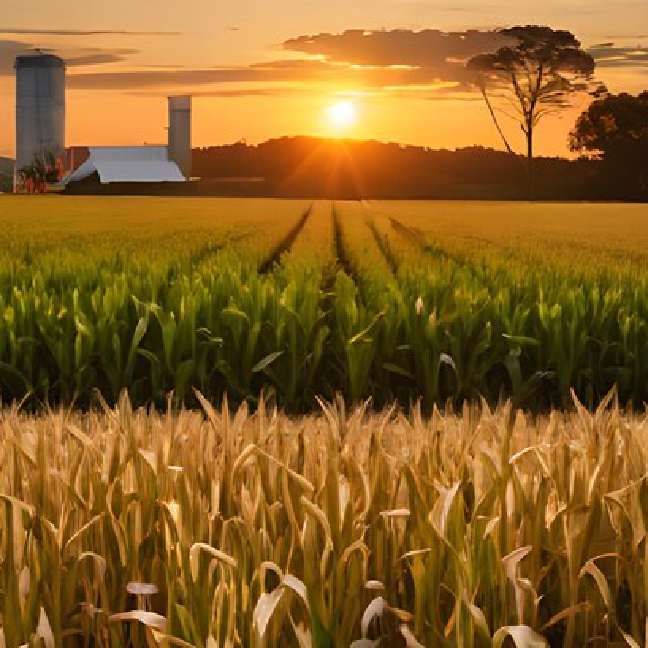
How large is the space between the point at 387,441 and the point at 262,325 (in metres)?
5.11

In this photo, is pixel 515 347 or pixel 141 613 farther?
pixel 515 347

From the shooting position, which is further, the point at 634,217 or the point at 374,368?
the point at 634,217

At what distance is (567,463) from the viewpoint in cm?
416

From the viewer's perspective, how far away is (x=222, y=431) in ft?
14.6

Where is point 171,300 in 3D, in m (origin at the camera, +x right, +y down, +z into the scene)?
(-1.30, -0.20, 10.24)

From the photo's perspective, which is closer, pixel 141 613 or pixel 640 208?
pixel 141 613

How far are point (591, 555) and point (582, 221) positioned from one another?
39.7m

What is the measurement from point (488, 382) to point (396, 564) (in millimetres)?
7173

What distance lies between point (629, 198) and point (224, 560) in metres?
71.1

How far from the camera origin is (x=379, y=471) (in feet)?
12.6

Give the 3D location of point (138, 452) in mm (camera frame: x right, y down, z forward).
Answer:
(-573, 396, 3735)

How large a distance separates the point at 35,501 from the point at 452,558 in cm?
139

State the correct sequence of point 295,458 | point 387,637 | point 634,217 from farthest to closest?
point 634,217, point 295,458, point 387,637

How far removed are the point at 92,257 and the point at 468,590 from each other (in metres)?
14.1

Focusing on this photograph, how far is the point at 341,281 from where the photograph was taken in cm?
1229

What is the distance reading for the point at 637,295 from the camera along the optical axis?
36.4 feet

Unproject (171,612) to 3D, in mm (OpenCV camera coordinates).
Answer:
(-354, 670, 2836)

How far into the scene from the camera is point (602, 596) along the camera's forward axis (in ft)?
10.1

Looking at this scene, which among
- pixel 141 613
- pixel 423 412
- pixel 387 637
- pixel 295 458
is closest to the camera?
pixel 141 613

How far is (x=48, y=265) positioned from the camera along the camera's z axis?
14.9 metres

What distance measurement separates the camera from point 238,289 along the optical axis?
35.3ft

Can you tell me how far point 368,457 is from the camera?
416 cm
